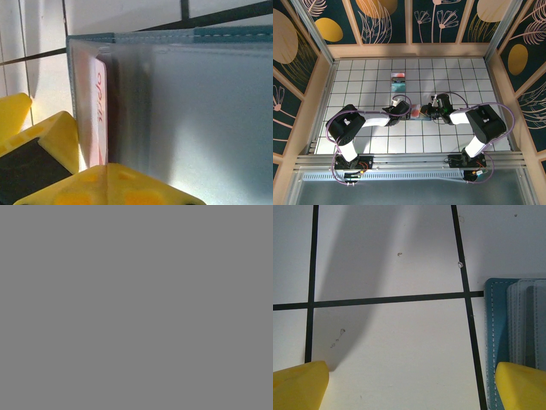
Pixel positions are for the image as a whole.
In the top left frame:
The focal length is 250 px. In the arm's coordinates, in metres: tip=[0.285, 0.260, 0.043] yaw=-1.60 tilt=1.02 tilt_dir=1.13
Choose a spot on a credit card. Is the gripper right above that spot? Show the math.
Credit card: at (101, 102)
Going straight down, the gripper lands at: (160, 160)
Offset right in the image ≈ -0.024 m
Offset up in the image ≈ 0.024 m
Image right, in the arm's axes = (cos(yaw), sin(yaw)) = (cos(-1.60), sin(-1.60)) = (-0.029, -1.000)
Image up, in the arm's axes = (-sin(yaw), cos(yaw)) = (1.000, -0.029)
Move = offset right * image right + offset up * image up = -0.024 * (-0.029, -1.000) + 0.024 * (1.000, -0.029) = (0.025, 0.023) m
Goal = tip + move = (0.285, 0.260) + (0.025, 0.023) = (0.310, 0.283) m
Distance to move = sqrt(0.025^2 + 0.023^2) = 0.034 m
Lined up (within 0.02 m)? 0.034 >= 0.02, so no
